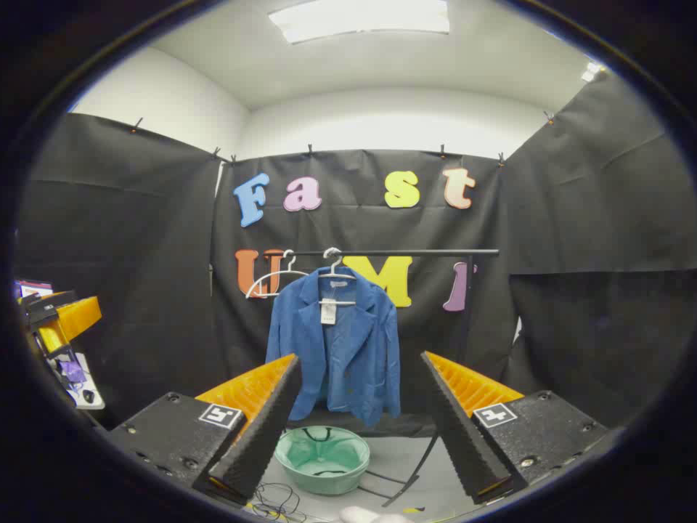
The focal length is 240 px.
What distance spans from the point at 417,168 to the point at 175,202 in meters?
1.460

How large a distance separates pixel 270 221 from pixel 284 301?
731 mm

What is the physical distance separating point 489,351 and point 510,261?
0.599 meters

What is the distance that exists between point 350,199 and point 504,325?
4.001 feet

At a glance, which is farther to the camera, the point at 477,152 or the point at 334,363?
the point at 477,152

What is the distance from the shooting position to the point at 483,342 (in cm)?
108.3

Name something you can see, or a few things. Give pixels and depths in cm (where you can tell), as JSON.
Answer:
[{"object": "blue jacket", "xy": [336, 349], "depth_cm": 75.9}, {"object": "hamper", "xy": [321, 449]}]

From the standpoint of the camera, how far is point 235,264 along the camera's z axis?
128.6 cm

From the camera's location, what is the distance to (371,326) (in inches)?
28.46

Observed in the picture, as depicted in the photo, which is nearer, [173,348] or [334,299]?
[334,299]

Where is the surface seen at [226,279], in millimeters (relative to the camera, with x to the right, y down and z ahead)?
(-740, 116, 1260)

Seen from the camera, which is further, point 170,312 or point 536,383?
point 170,312

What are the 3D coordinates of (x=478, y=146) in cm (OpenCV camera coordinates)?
(101.3, -105.3, 141.9)

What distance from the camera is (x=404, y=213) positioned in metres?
1.245

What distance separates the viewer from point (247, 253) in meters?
1.282

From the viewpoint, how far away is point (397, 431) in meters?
1.092

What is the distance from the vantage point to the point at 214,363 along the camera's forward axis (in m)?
1.075

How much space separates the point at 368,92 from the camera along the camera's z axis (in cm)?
166.9
